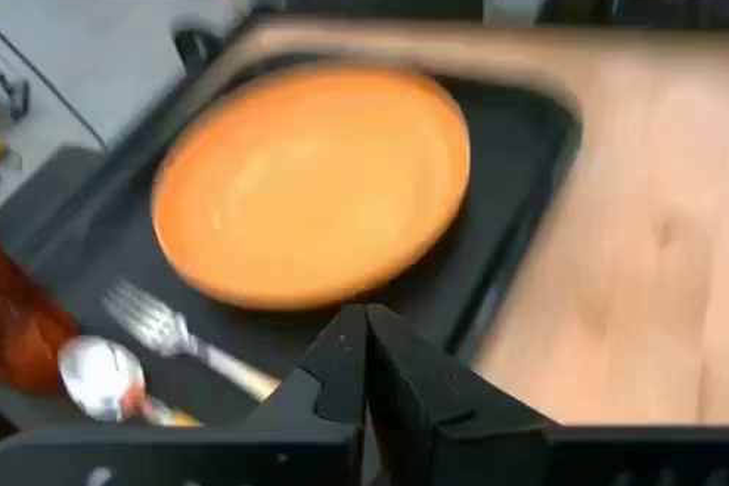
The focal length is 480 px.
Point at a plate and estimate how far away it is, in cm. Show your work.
Location: (312, 185)
Edge pixels: (158, 234), (468, 138)
Apparent size = sqrt((468 - 158)^2 + (234 - 138)^2) = 325 px
True size ≈ 26.4 cm
Depth = focal length * true size / apparent size = 480 * 26.4 / 325 = 39.0 cm
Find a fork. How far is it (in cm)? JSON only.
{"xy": [142, 313], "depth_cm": 38.1}
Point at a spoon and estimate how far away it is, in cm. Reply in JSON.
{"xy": [102, 371], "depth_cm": 33.1}
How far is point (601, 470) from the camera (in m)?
0.035
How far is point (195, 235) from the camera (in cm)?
39.7
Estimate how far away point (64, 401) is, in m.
0.347
